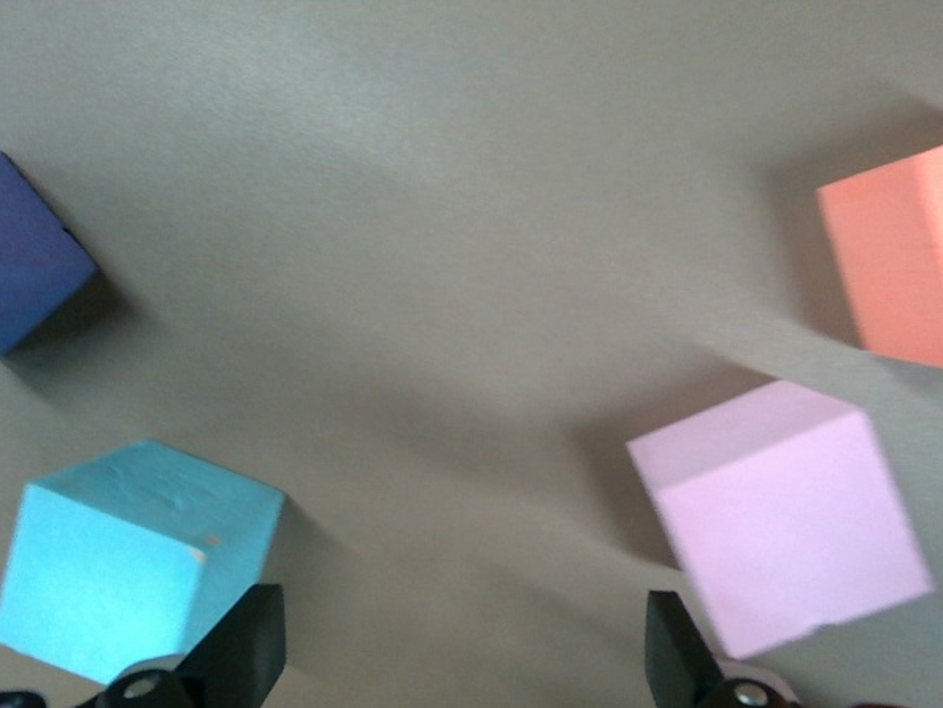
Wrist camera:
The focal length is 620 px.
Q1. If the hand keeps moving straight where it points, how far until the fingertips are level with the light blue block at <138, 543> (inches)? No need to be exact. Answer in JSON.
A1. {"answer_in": 1}

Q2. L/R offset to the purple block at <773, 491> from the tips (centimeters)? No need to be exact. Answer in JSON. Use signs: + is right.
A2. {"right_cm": 8}

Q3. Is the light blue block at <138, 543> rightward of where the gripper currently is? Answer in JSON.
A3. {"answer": false}

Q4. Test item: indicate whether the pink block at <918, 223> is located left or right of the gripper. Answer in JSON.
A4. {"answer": "right"}

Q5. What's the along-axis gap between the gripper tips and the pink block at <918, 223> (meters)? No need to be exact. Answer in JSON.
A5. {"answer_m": 0.01}

